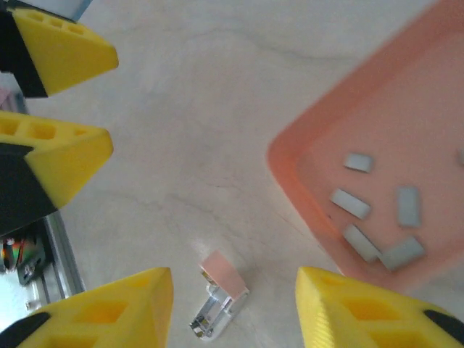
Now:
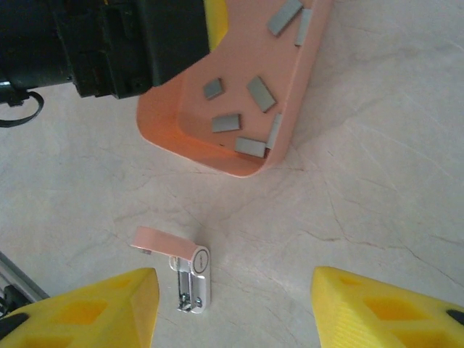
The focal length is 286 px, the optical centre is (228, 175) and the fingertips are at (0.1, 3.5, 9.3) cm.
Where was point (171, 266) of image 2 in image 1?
[207, 288]
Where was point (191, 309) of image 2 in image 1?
[201, 336]
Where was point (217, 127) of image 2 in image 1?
[337, 200]
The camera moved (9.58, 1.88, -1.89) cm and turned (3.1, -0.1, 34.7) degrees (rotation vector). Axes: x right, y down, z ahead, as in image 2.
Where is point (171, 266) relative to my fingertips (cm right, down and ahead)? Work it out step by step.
Same point in image 1: (207, 288)
Lens distortion: small
Corrected for the turn = (207, 288) rotated by (-3.1, 0.1, -34.7) degrees = (281, 297)
Shift in x = 281 − 171 = 110 px
Pixels from centre = 281 − 228 = 53 px
Depth = (focal length × move right − pixels from centre × move ahead) ÷ shift = (286 × 9.58 − 53 × (-1.89)) ÷ 110 = (2739.88 − (-100.17)) ÷ 110 = 2840.05 ÷ 110 = 25.8 cm
Right of the camera = (x − centre x) × depth ÷ focal length = (171 − 228) × 25.8 ÷ 286 = -5.1 cm
Down from the camera = (y − centre y) × depth ÷ focal length = (266 − 175) × 25.8 ÷ 286 = 8.2 cm
Offset = (right, down, depth) − fingertips = (-5.1, 8.2, 25.8) − (0.1, 3.5, 9.3) = (-5.2, 4.7, 16.5) cm
If I closed now, would that point be between the fingertips? no
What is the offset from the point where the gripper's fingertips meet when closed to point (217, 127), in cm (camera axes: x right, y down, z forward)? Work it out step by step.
Same point in image 1: (337, 200)
Lens distortion: small
Corrected for the turn = (337, 200) rotated by (-3.1, 0.1, -34.7) degrees = (337, 148)
Shift in x = 337 − 217 = 120 px
Pixels from centre = 337 − 228 = 109 px
Depth = (focal length × move right − pixels from centre × move ahead) ÷ shift = (286 × 9.58 − 109 × (-1.89)) ÷ 120 = (2739.88 − (-206.01)) ÷ 120 = 2945.89 ÷ 120 = 24.5 cm
Right of the camera = (x − centre x) × depth ÷ focal length = (217 − 228) × 24.5 ÷ 286 = -0.9 cm
Down from the camera = (y − centre y) × depth ÷ focal length = (127 − 175) × 24.5 ÷ 286 = -4.1 cm
Offset = (right, down, depth) − fingertips = (-0.9, -4.1, 24.5) − (0.1, 3.5, 9.3) = (-1.0, -7.6, 15.2) cm
If I closed now, would that point be between the fingertips? no
